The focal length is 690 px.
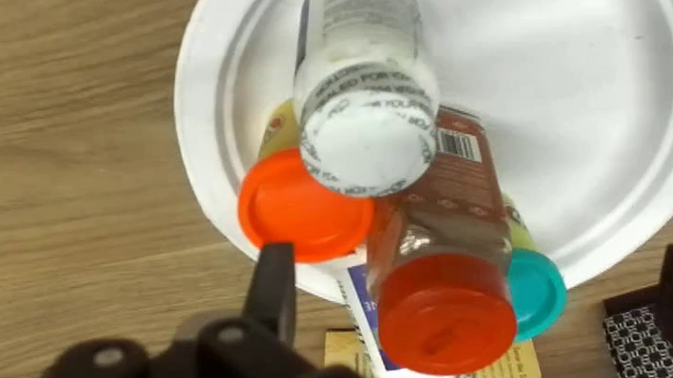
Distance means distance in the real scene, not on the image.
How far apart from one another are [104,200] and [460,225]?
180mm

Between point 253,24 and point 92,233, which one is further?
point 92,233

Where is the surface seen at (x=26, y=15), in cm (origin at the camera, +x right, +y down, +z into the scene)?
(-12.0, -6.7, 26.7)

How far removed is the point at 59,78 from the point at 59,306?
0.473 ft

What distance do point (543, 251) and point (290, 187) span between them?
0.141 meters

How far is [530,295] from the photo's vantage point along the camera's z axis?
282mm

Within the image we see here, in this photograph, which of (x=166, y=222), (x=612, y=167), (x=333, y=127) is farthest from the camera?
(x=166, y=222)

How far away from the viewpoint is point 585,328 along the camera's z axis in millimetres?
374

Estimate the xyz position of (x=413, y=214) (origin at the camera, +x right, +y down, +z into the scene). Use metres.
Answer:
(0.025, 0.008, 0.225)

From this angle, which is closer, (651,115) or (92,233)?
(651,115)

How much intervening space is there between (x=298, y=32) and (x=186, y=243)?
13.3 cm

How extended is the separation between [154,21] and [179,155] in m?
0.065

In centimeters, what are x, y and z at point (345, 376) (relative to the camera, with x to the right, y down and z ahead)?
(0.1, 2.7, 9.8)

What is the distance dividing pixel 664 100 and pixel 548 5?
0.064m

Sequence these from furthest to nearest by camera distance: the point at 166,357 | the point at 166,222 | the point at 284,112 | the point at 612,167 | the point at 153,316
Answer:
the point at 153,316 > the point at 166,222 > the point at 612,167 > the point at 284,112 > the point at 166,357

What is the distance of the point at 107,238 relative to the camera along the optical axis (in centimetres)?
34.0

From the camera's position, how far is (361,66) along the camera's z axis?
0.638 ft

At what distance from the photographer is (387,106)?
0.189 m

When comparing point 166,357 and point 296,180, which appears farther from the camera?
point 296,180

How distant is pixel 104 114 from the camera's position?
0.295 meters

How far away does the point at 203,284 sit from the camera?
1.181 feet

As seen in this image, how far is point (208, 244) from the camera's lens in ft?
1.120

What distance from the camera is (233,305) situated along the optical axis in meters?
0.369
